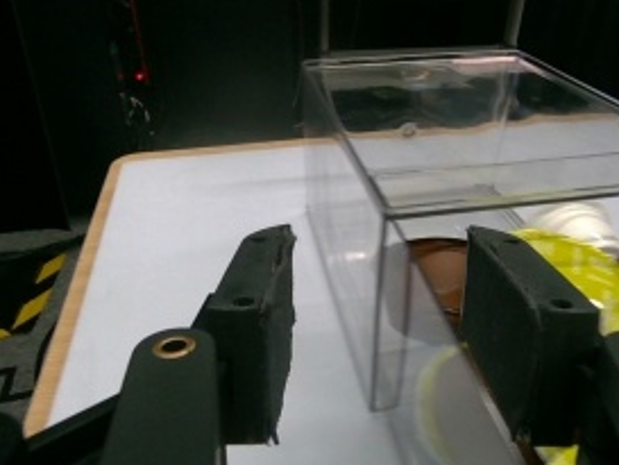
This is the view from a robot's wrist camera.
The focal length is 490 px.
- point-to-point distance pixel (590,332)–pixel (320,271) (inches): 14.1
- pixel (320,271) range from camera (inches): 16.9
- depth to pixel (109,384) (inches): 11.5
- direct distance pixel (109,384)–pixel (325,302) (inches): 6.5
- range to pixel (325,302) (inches): 15.3
- distance from camera to pixel (590,332) (inches): 2.9
- pixel (592,327) z distance from camera (inches): 2.9
